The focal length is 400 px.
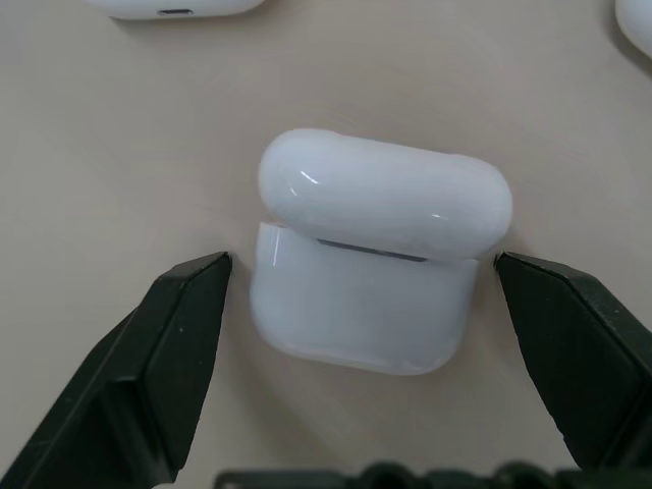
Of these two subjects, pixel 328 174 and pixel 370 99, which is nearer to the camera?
pixel 328 174

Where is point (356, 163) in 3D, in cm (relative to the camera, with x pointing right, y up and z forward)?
(0.6, 1.5, 7.3)

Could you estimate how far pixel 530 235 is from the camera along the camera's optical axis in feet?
0.304

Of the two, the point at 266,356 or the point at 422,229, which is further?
the point at 266,356

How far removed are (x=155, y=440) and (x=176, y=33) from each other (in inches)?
3.67

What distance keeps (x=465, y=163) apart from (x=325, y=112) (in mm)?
38

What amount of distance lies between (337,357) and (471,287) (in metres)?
0.034

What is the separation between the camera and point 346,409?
95mm

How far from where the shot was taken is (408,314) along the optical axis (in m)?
0.088

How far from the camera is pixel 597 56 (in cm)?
9.5

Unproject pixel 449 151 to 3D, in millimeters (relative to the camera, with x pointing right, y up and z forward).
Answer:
(29, 22, 94)

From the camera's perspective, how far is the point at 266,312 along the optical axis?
0.301 feet

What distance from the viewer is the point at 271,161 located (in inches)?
2.99

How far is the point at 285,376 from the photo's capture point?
96 mm

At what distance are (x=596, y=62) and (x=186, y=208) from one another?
0.105m

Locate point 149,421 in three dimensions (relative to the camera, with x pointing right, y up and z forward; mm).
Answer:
(-27, -27, 61)

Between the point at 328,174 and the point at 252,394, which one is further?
the point at 252,394

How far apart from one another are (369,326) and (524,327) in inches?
1.28

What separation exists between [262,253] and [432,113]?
0.052 meters

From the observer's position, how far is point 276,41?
0.099m

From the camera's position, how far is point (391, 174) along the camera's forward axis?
7.3 centimetres
